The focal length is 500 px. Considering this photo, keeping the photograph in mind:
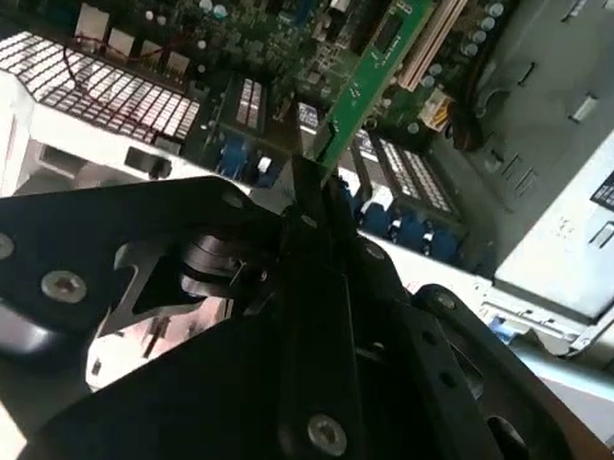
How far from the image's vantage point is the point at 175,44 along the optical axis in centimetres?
31.9

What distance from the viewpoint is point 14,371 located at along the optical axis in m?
0.068

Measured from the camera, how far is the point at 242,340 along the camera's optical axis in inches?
3.32

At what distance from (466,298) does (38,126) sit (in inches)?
8.34

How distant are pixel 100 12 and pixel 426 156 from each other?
23.5cm

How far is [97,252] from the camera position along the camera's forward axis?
0.082 m

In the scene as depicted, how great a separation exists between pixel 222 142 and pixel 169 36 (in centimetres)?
12.0

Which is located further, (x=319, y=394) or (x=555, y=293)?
(x=555, y=293)

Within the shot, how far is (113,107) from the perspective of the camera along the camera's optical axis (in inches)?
9.89

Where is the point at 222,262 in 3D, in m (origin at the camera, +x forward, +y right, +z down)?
(0.113, -0.019, 0.007)

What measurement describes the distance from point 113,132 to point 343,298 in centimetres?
14.9

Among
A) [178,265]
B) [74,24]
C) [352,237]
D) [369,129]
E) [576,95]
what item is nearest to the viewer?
[178,265]

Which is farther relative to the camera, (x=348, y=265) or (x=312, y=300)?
(x=348, y=265)

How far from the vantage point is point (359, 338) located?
0.107m

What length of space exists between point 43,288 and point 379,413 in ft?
0.185

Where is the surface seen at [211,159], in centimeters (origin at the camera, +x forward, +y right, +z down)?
(24.6, -4.7, -3.5)

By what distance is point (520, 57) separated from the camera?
0.993ft

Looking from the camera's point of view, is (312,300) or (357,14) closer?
(312,300)

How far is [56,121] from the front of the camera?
198 millimetres

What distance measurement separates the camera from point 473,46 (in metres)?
0.329

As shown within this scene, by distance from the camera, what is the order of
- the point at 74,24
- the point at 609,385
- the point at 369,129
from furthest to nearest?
the point at 609,385
the point at 369,129
the point at 74,24

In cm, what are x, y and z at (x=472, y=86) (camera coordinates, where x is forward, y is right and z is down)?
(33.8, 11.0, -9.6)

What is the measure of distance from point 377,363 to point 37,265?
62 millimetres
